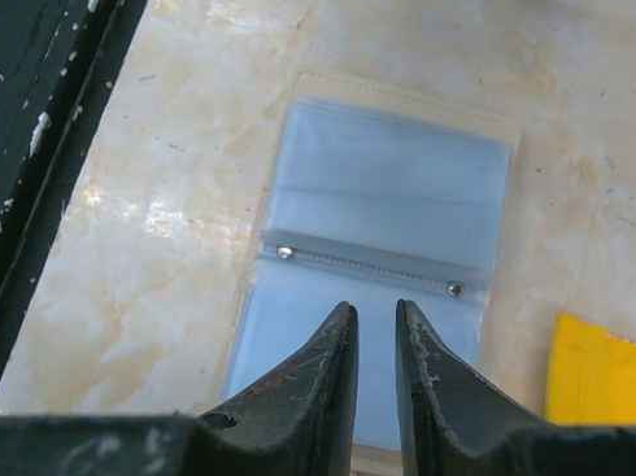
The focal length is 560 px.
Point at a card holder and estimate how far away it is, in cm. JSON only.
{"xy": [380, 226], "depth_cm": 24.0}
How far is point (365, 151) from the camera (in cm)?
24.4
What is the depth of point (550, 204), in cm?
25.6
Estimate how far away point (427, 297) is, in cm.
23.6
